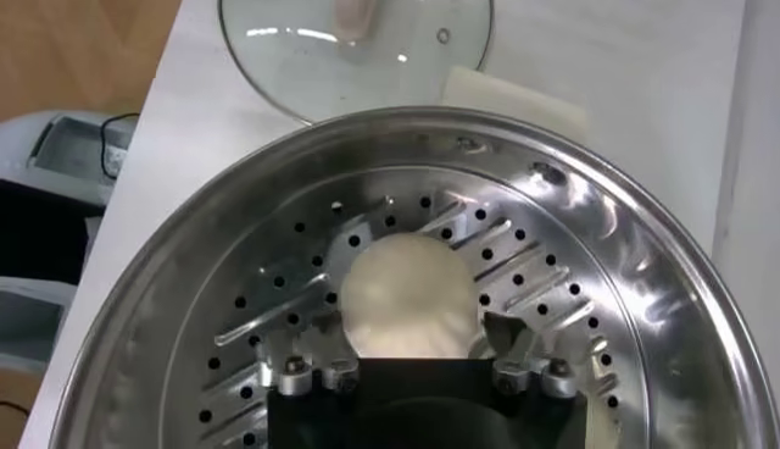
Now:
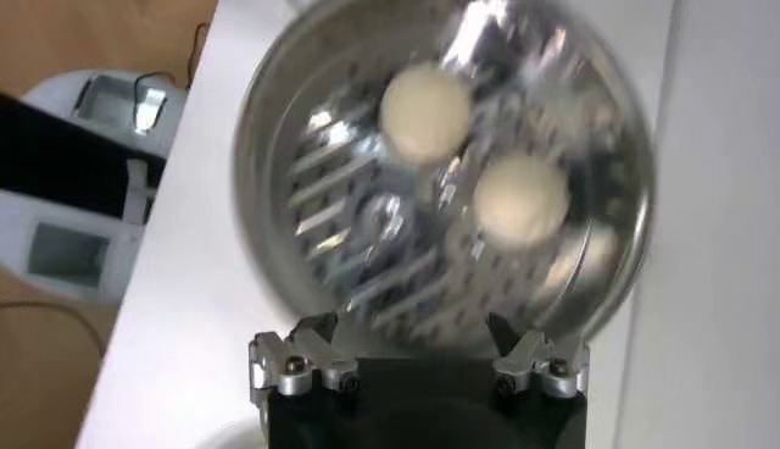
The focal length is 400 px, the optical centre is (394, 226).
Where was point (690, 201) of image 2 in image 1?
[760, 340]
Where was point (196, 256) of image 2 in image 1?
hidden
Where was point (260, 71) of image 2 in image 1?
[112, 301]
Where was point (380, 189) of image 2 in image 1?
hidden
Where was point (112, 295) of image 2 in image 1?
hidden
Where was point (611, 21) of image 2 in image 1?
[655, 100]
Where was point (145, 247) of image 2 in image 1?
[41, 408]
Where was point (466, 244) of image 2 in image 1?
out of view
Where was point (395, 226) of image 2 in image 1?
out of view
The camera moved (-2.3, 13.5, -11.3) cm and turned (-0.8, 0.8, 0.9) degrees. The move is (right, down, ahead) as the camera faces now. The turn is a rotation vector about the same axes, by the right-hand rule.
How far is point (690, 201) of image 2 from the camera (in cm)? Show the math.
In image 1: (760, 340)
Lens distortion: small
Corrected for the turn = (760, 340) rotated by (0.8, -0.8, -0.9) degrees = (750, 327)
Disparity in y = 327 - 201 = 126 px
Pixels from centre = 327 - 226 = 101 px
Depth = (focal length * move down - pixels from centre * move ahead) / disparity = (400 * 13.5 - 101 * (-11.3)) / 126 = (5400 - (-1141.3)) / 126 = 6541.3 / 126 = 51.9 cm
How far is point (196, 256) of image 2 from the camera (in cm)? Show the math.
In image 1: hidden, so can't triangulate
Depth ≈ 46.2 cm
